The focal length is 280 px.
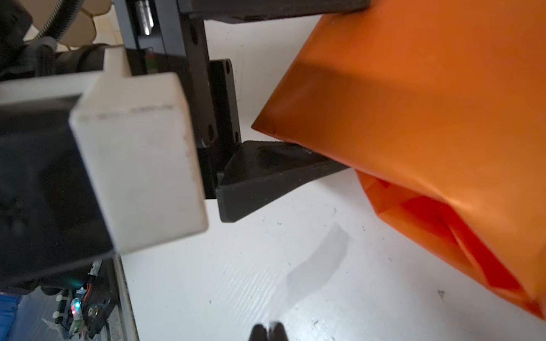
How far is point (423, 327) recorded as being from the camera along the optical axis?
0.437ft

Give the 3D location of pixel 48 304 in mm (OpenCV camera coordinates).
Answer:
(-419, 234, 507)

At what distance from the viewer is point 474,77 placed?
0.087 metres

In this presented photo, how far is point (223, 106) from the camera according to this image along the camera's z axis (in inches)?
6.46

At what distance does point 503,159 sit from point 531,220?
0.052ft

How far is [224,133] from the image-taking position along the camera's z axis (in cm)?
16.9

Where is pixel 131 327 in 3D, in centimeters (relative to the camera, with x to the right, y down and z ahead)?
(-15.7, 16.3, 30.2)

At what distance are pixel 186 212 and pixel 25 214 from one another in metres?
0.029

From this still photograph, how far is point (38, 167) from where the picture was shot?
0.050 metres

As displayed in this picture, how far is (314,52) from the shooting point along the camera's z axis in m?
0.139

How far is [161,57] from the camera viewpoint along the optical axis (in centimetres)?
11.3

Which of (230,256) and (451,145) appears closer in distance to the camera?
(451,145)

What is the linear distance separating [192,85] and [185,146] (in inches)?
2.69

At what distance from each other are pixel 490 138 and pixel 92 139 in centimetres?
9.5

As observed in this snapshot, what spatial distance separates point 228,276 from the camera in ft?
0.760

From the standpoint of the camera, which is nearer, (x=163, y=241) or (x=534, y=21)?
(x=163, y=241)

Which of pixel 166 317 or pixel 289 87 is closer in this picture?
pixel 289 87

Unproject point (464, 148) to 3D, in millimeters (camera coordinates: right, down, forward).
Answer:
(54, -6, 80)

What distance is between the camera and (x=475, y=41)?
0.298 feet

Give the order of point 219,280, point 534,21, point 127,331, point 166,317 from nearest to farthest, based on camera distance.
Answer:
point 534,21 < point 219,280 < point 166,317 < point 127,331

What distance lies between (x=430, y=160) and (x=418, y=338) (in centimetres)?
9.4

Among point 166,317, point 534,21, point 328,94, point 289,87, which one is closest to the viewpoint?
point 534,21
